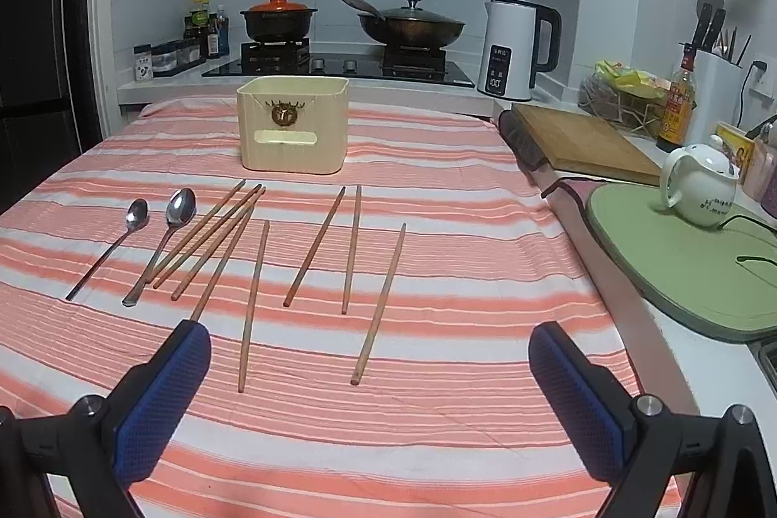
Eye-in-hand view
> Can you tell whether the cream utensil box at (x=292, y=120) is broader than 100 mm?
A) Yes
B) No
A
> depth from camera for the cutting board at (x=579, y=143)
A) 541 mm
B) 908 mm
A
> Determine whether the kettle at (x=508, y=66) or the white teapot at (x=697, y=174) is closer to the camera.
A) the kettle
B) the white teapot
B
